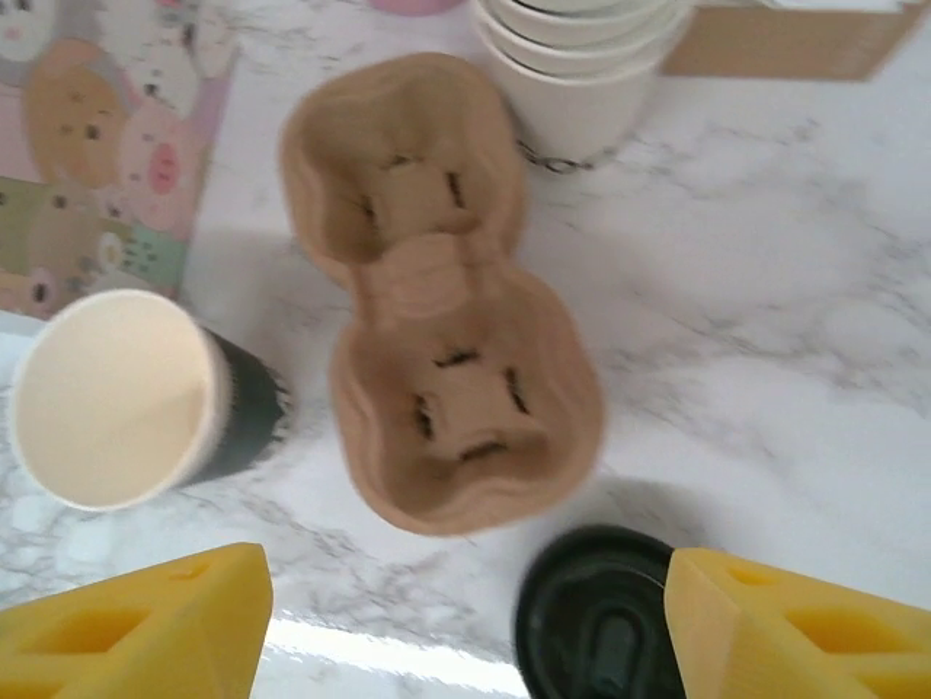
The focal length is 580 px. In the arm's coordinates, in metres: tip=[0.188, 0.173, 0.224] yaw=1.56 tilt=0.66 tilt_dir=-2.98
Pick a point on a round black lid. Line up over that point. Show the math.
Round black lid: at (589, 626)
Where the gripper would land: (515, 513)
Gap right in the image: about 0.029 m
Gap up in the image: about -0.047 m
Image right, in the arm's axes = (cos(yaw), sin(yaw)) = (cos(1.56), sin(1.56)) = (0.011, 1.000)
Image up, in the arm's axes = (-sin(yaw), cos(yaw)) = (-1.000, 0.011)
Move = gap right * image right + gap up * image up = 0.029 * (0.011, 1.000) + (-0.047) * (-1.000, 0.011) = (0.047, 0.028) m
New position = tip + move = (0.188, 0.173) + (0.047, 0.028) = (0.235, 0.201) m
Length of the move = sqrt(0.047^2 + 0.028^2) = 0.055 m
Lined up before the move (within 0.02 m)? 0.055 >= 0.02, so no
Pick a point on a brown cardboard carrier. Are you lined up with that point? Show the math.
Brown cardboard carrier: at (470, 407)
Where the gripper would land: (515, 513)
Gap right in the image: about -0.023 m
Gap up in the image: about 0.046 m
Image right, in the arm's axes = (cos(yaw), sin(yaw)) = (cos(1.56), sin(1.56)) = (0.011, 1.000)
Image up, in the arm's axes = (-sin(yaw), cos(yaw)) = (-1.000, 0.011)
Move = gap right * image right + gap up * image up = -0.023 * (0.011, 1.000) + 0.046 * (-1.000, 0.011) = (-0.046, -0.022) m
New position = tip + move = (0.188, 0.173) + (-0.046, -0.022) = (0.142, 0.151) m
Length of the move = sqrt((-0.046)^2 + (-0.022)^2) = 0.051 m
Lined up (within 0.02 m)? 0.051 >= 0.02, so no
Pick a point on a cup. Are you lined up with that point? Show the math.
Cup: at (134, 404)
Where the gripper would land: (515, 513)
Gap right in the image: about -0.191 m
Gap up in the image: about 0.047 m
Image right, in the arm's axes = (cos(yaw), sin(yaw)) = (cos(1.56), sin(1.56)) = (0.011, 1.000)
Image up, in the arm's axes = (-sin(yaw), cos(yaw)) = (-1.000, 0.011)
Move = gap right * image right + gap up * image up = -0.191 * (0.011, 1.000) + 0.047 * (-1.000, 0.011) = (-0.049, -0.190) m
New position = tip + move = (0.188, 0.173) + (-0.049, -0.190) = (0.139, -0.017) m
Length of the move = sqrt((-0.049)^2 + (-0.190)^2) = 0.196 m
Lined up (within 0.02 m)? 0.196 >= 0.02, so no
